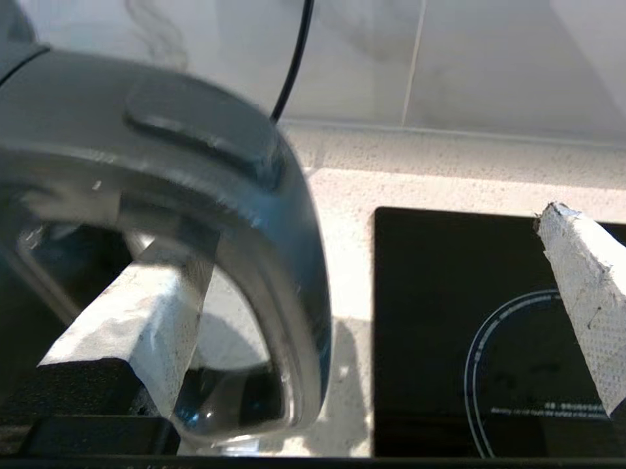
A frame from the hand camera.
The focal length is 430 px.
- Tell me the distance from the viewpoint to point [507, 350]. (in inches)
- 11.7 inches
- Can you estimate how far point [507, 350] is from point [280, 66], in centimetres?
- 29.3 centimetres
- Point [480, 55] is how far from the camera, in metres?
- 0.345 metres
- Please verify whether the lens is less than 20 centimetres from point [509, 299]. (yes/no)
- No
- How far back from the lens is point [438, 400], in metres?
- 0.275 metres
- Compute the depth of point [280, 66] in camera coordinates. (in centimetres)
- 36.7 centimetres
